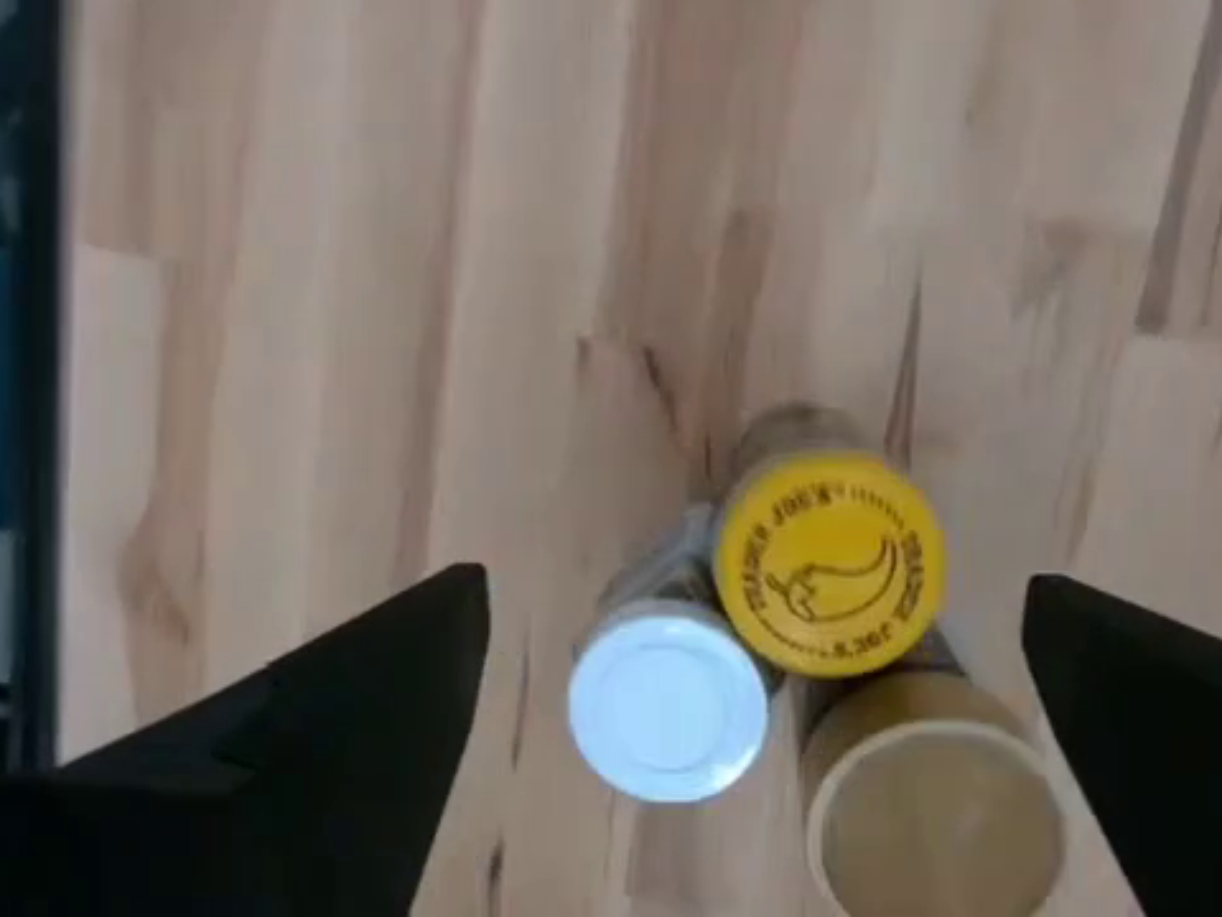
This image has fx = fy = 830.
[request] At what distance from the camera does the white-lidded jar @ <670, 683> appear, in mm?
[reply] 181 millimeters
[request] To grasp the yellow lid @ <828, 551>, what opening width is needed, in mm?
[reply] 47 millimeters
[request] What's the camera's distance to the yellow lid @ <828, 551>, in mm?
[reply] 172 millimeters
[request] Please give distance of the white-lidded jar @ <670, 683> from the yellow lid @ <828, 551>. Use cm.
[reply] 4.6 centimeters
